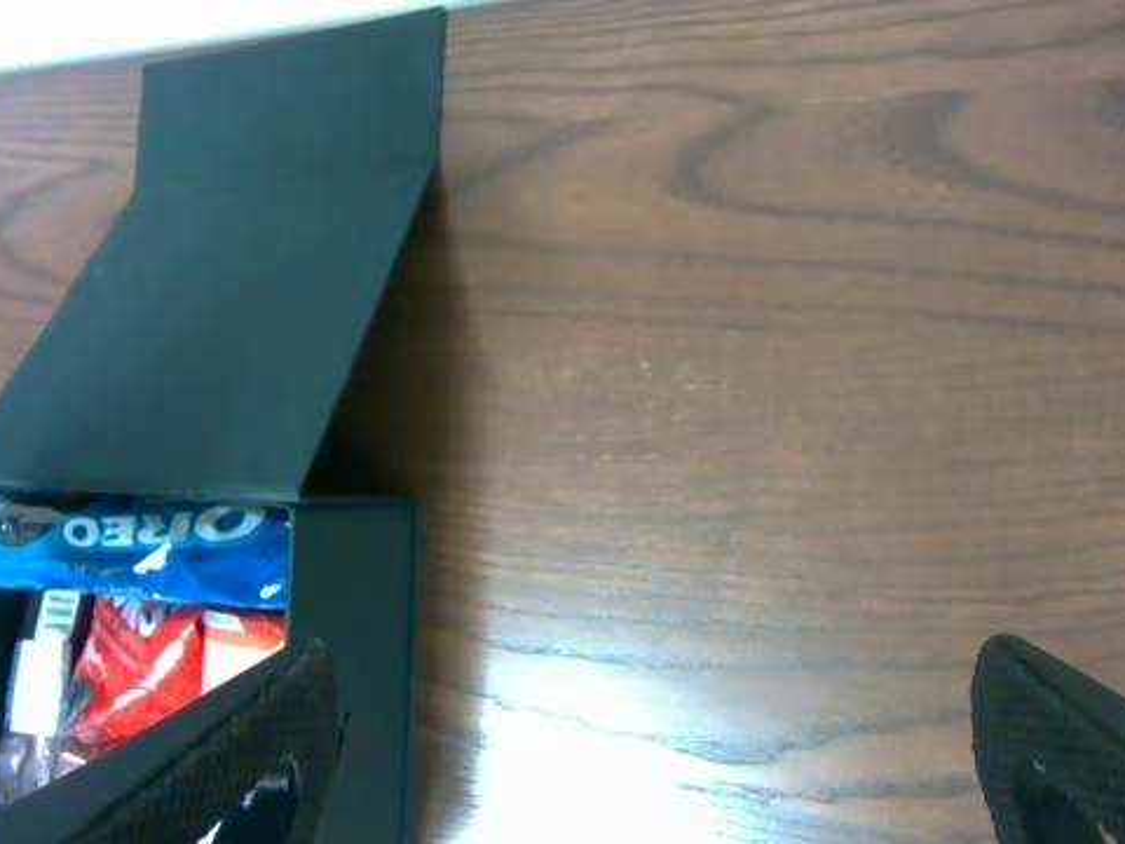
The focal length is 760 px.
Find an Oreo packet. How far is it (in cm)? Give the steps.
Location: (139, 549)
Endpoints: (97, 591), (102, 499)
Apparent size = √((102 − 97)² + (591 − 499)²) = 92 px
True size ≈ 3.9 cm
Distance = focal length × true size ÷ apparent size = 760 × 3.9 ÷ 92 = 32.2 cm
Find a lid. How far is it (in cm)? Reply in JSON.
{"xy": [169, 397], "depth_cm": 33.0}
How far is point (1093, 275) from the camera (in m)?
0.279
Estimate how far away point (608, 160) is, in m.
0.343
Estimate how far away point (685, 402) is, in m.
0.324
